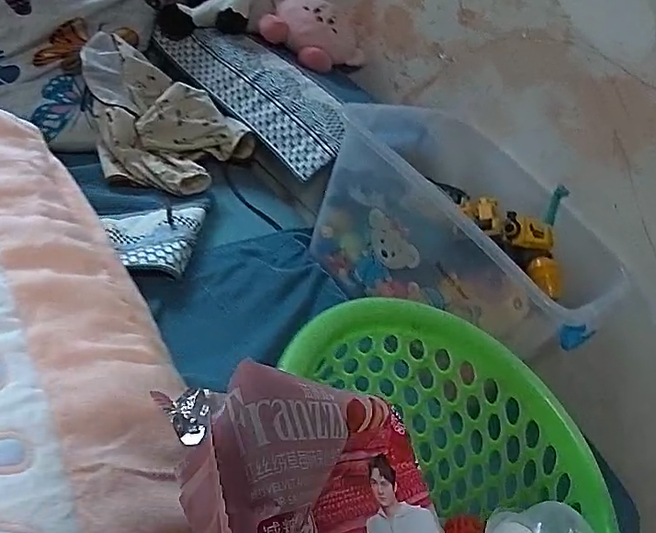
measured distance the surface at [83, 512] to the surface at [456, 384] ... 0.28 meters.
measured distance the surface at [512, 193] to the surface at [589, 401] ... 0.37 meters.
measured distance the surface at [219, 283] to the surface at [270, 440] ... 0.68 meters.
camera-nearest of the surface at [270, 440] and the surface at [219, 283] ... The surface at [270, 440].
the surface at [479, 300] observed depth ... 0.71 meters.
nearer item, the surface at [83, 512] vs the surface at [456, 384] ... The surface at [83, 512].
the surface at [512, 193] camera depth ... 0.93 meters.
